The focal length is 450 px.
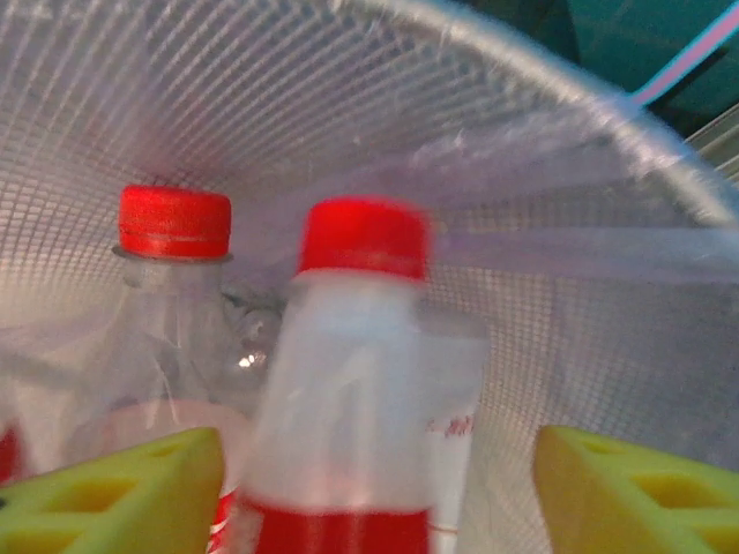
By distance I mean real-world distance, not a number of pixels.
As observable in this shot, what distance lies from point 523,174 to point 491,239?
0.029 metres

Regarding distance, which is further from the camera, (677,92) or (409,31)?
(677,92)

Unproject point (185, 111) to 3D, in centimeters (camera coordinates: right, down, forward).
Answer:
(-4.5, -4.1, 10.9)

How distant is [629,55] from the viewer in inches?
10.16

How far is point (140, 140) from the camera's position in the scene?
0.116 metres

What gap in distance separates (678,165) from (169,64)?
108 millimetres

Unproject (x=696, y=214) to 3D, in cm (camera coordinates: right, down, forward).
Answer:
(6.7, -1.4, 9.2)

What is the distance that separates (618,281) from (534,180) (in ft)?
0.115

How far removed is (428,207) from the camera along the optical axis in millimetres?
136

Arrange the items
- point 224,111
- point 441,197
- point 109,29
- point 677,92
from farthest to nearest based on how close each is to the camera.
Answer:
1. point 677,92
2. point 441,197
3. point 224,111
4. point 109,29

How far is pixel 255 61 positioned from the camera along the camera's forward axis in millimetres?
99

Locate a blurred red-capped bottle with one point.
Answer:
[358, 381]

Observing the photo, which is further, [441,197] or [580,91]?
[441,197]

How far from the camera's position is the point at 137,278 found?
0.123 meters

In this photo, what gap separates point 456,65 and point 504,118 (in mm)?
16

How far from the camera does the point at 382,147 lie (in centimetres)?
11.7

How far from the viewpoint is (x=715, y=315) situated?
0.100 m

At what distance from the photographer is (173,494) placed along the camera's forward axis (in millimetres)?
71
